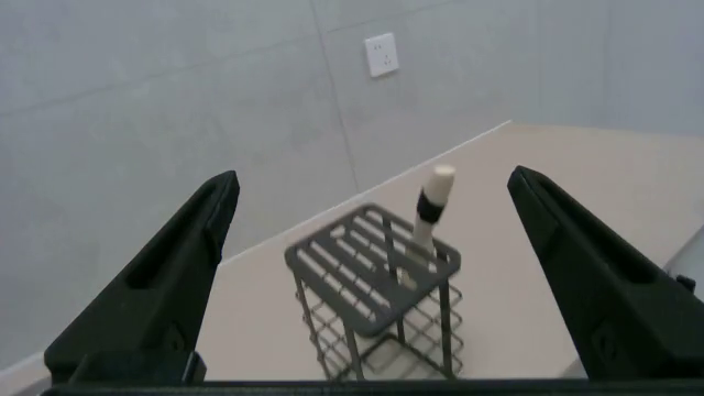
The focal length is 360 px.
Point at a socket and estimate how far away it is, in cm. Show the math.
Position in the image: (381, 54)
Endpoints: (378, 35), (386, 74)
Apparent span = sqrt((386 - 378)**2 + (74 - 35)**2) = 40 px
Physical span ~ 8.9 cm
Distance from the camera = focal length * physical span / apparent span = 360 * 8.9 / 40 = 80.1 cm
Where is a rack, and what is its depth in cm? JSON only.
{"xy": [352, 264], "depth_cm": 31.4}
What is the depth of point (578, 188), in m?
0.749
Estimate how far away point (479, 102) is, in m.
1.095
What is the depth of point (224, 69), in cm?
67.6
